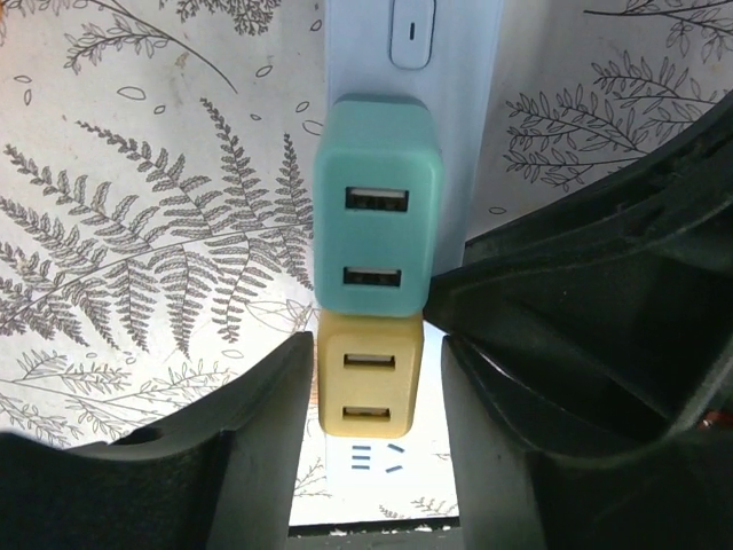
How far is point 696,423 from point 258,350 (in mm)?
161

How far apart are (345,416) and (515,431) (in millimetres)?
63

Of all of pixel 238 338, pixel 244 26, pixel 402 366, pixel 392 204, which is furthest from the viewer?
pixel 238 338

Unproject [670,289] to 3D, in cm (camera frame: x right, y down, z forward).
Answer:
(6.5, 0.3, 10.1)

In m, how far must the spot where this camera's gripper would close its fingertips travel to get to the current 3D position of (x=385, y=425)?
0.03

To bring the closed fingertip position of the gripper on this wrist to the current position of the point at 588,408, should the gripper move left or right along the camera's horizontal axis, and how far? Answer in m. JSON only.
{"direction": "right", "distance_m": 0.056}

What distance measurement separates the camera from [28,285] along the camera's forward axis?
200 mm

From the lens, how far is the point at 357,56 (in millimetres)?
125

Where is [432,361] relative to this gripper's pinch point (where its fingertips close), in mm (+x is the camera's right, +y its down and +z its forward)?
(22, 13, 40)

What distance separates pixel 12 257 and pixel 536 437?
0.20 metres

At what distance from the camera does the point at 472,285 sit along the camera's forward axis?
137mm

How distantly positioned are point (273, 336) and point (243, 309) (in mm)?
17

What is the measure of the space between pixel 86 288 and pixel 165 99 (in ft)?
0.29

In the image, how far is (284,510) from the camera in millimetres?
110

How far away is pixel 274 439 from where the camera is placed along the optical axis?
0.10m

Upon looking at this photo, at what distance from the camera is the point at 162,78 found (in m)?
0.16

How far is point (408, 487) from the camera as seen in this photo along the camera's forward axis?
259 millimetres

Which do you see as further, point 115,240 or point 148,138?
point 115,240

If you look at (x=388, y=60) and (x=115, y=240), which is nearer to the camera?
(x=388, y=60)

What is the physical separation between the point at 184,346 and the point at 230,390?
0.12 metres

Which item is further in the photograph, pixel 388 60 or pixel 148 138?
pixel 148 138

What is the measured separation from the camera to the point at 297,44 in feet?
0.49

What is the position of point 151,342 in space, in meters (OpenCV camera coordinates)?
(-0.091, 0.029, 0.213)

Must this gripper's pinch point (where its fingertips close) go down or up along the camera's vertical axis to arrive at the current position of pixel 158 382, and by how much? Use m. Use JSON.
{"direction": "down", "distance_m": 0.028}

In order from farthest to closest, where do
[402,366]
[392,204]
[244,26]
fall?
[244,26] > [402,366] > [392,204]

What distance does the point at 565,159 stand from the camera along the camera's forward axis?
16.5cm

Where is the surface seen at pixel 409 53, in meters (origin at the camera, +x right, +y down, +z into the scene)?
(0.011, -0.055, 0.123)
